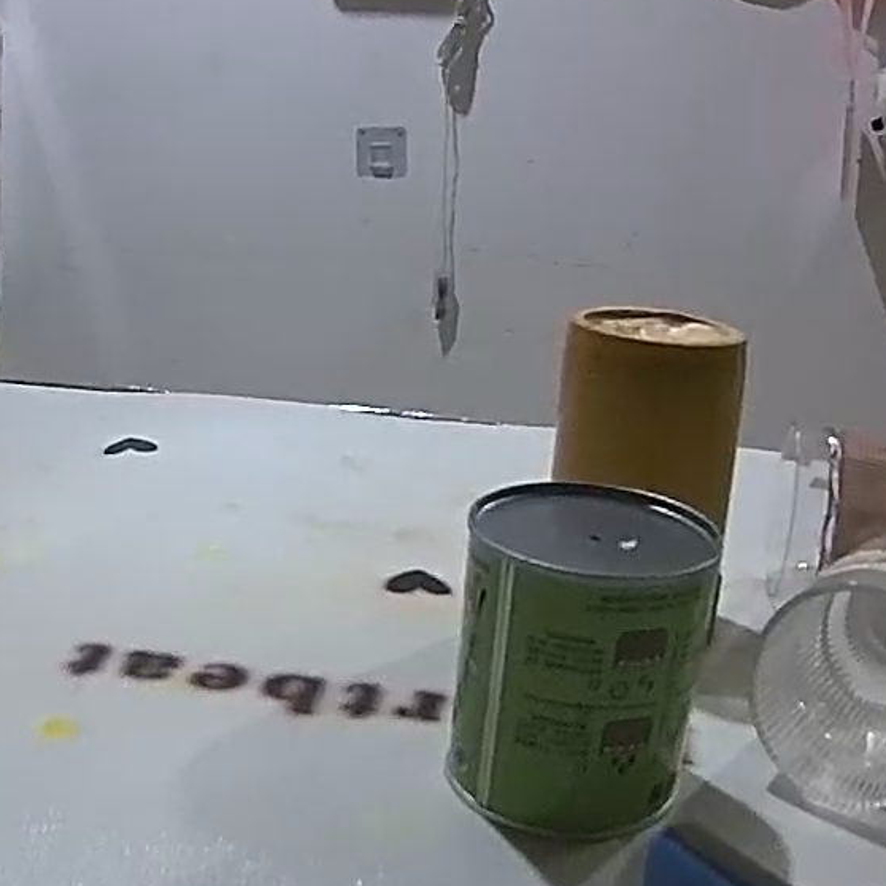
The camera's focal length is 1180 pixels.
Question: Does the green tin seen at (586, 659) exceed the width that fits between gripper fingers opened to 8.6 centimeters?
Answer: No.

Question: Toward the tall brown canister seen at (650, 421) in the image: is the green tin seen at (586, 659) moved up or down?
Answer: Up.

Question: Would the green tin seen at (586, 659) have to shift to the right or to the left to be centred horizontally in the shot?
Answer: Left.

